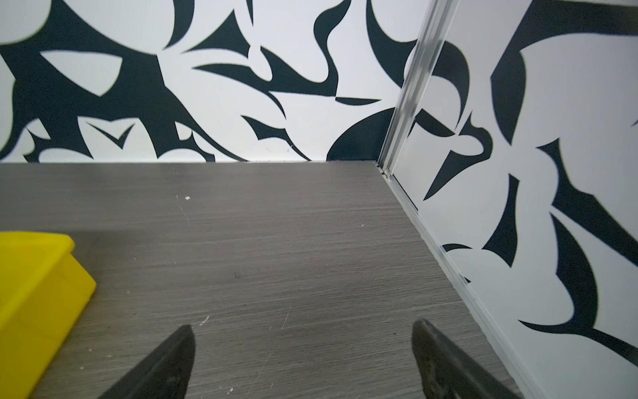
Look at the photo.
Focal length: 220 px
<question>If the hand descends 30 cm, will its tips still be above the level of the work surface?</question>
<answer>no</answer>
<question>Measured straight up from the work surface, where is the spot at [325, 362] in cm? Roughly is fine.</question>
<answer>0 cm</answer>
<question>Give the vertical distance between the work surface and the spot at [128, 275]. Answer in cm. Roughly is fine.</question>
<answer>0 cm</answer>
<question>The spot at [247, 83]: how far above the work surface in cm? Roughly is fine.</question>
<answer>15 cm</answer>
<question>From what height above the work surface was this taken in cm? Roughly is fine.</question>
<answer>27 cm</answer>
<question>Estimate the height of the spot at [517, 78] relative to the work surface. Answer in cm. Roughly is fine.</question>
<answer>22 cm</answer>
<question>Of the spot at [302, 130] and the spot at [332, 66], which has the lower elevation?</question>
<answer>the spot at [302, 130]</answer>
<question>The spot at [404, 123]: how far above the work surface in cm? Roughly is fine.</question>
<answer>10 cm</answer>
